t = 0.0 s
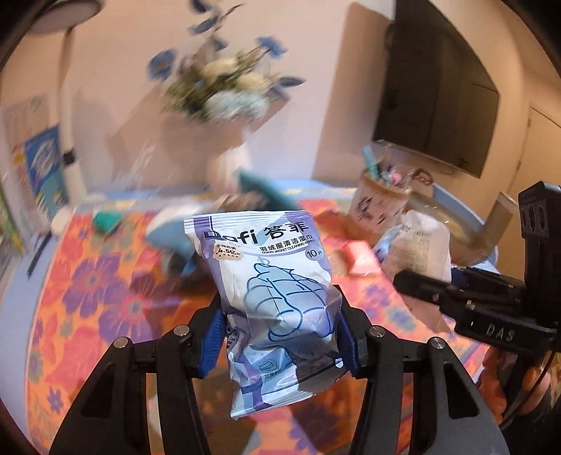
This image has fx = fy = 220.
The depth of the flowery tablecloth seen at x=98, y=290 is 20.4 centimeters.
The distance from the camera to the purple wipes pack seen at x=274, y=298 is 8.9 centimeters.
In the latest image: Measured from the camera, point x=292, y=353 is 8.7 centimeters away.
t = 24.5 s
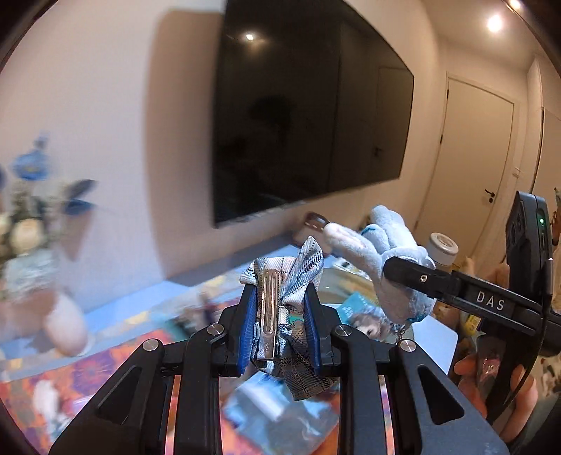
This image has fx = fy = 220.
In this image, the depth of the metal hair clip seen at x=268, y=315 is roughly 10.5 centimeters.
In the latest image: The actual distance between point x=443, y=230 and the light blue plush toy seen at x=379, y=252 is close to 281.7 centimeters.
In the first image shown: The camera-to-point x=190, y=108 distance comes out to 32.7 centimeters.
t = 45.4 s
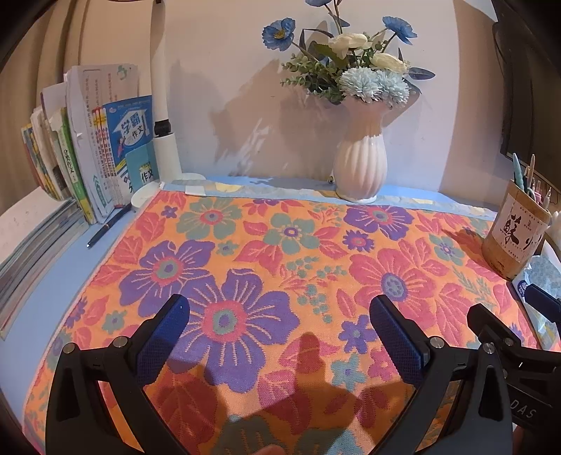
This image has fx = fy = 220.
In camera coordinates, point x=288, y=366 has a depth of 13.2 centimeters.
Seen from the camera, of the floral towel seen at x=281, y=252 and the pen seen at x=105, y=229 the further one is the pen.
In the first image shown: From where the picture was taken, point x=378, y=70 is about 43.0 centimeters away.
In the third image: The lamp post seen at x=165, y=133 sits 34.2 centimeters from the camera.
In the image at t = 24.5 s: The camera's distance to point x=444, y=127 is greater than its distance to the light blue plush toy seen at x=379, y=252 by 149.2 centimeters.
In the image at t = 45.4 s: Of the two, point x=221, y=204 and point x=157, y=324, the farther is point x=221, y=204.
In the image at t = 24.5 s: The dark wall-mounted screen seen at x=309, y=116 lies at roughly 38.6 centimeters from the camera.
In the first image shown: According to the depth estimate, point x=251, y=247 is 11.7 centimeters from the camera.
